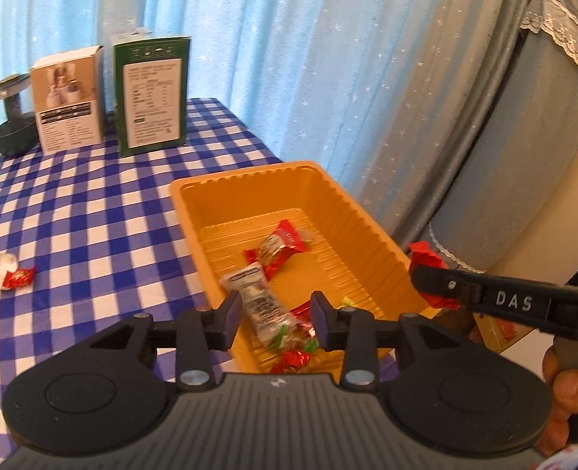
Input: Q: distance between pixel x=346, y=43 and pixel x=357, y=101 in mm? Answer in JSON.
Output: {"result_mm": 216}
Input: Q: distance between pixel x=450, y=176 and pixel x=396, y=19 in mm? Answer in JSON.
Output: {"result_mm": 672}
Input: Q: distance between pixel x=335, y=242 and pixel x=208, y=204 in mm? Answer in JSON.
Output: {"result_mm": 171}
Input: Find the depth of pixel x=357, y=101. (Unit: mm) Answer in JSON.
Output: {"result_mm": 845}
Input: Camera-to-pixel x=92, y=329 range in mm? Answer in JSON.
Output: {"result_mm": 223}
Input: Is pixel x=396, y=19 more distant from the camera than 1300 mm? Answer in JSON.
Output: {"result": false}
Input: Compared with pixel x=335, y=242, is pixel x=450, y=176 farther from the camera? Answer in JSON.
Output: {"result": true}
